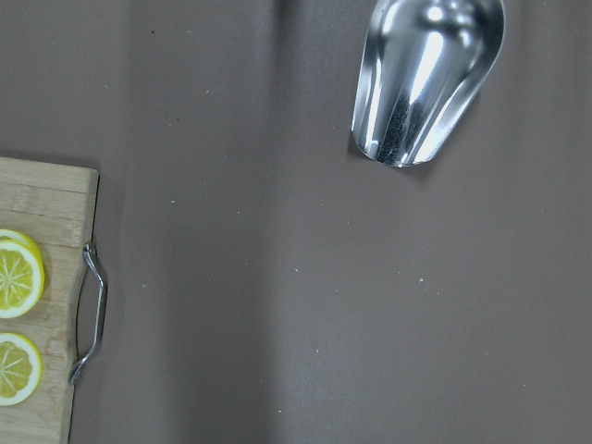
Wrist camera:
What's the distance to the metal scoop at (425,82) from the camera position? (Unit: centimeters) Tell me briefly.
The metal scoop at (425,82) appears at a camera distance of 32.9 cm.
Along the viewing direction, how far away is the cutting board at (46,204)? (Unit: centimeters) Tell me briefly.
The camera is separated from the cutting board at (46,204) by 34.5 cm.
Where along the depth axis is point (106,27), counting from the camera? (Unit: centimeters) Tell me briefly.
Point (106,27) appears at a camera distance of 36.0 cm.
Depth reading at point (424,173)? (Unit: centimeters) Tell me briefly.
The distance between the lens and point (424,173) is 35.3 cm.
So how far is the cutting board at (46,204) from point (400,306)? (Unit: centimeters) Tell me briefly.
The actual distance between the cutting board at (46,204) and point (400,306) is close to 30.1 cm.
